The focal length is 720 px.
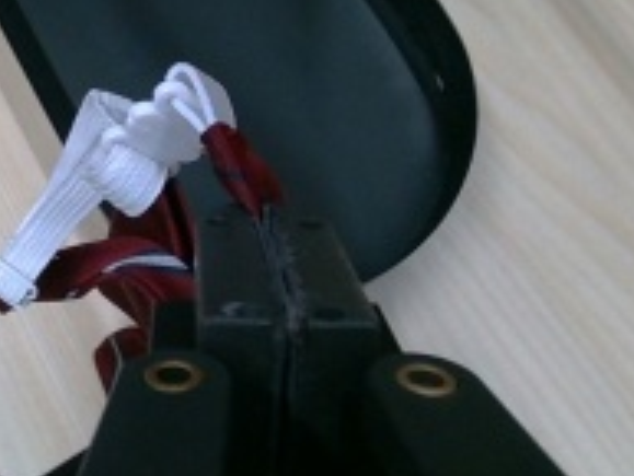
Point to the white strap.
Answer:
(100, 165)

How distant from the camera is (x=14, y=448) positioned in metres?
0.25

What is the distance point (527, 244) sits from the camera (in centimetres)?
30.6

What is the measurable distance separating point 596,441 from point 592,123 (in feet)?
0.42

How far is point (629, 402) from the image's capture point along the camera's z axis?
298 mm

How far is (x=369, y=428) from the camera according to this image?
72 millimetres

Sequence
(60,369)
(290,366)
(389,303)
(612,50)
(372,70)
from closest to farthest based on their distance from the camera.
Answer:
(290,366), (60,369), (389,303), (372,70), (612,50)

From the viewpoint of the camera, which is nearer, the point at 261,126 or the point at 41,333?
the point at 41,333

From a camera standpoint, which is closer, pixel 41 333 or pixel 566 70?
pixel 41 333

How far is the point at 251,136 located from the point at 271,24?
2.07 inches

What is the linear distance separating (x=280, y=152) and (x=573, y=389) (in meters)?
0.14

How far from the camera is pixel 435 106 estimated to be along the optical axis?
310mm

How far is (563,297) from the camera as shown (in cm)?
30.3

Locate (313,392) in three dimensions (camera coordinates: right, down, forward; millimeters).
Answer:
(-1, 17, 79)

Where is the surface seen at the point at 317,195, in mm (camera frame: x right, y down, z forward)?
(-1, -17, 295)

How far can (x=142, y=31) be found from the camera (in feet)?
0.98

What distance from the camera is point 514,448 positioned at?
6.6cm
